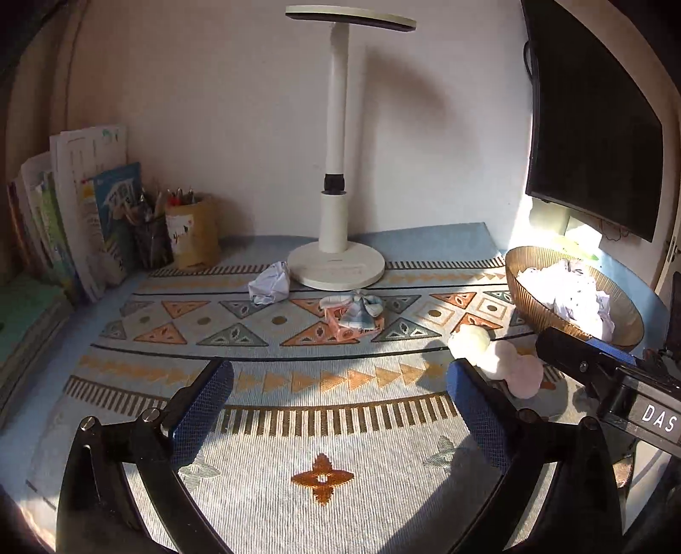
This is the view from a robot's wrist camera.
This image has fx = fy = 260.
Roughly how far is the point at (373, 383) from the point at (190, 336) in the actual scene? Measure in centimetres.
21.8 cm

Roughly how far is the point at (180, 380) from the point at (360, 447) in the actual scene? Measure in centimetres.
18.4 cm

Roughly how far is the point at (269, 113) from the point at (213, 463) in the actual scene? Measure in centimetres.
49.7 cm

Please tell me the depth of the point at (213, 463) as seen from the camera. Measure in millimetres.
151 mm

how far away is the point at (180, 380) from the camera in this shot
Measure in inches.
8.6 in

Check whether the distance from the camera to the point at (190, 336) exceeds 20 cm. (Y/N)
Y

